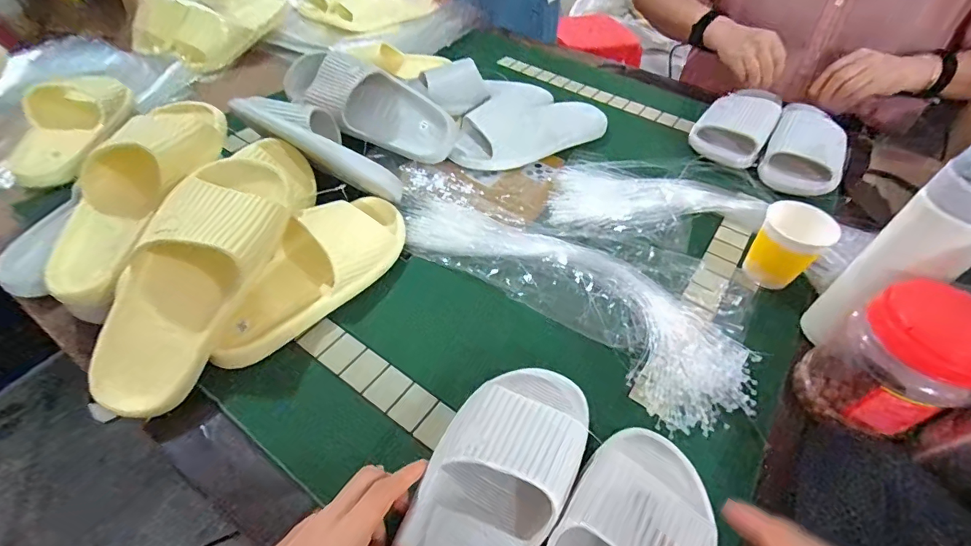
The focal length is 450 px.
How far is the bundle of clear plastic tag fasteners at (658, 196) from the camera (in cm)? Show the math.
Endpoints: (548, 200), (768, 205)
Physical size ≈ 29.9 cm
Size in pixels = √((768 - 548)² + (205 - 200)²) = 220 px
Distance = focal length × physical size / size in pixels = 450 × 29.9 / 220 = 61.2 cm
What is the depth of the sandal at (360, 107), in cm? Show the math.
Endpoints: (290, 67), (453, 149)
Physical size ≈ 26.6 cm
Size in pixels = √((453 - 290)² + (149 - 67)²) = 182 px
Distance = focal length × physical size / size in pixels = 450 × 26.6 / 182 = 65.8 cm
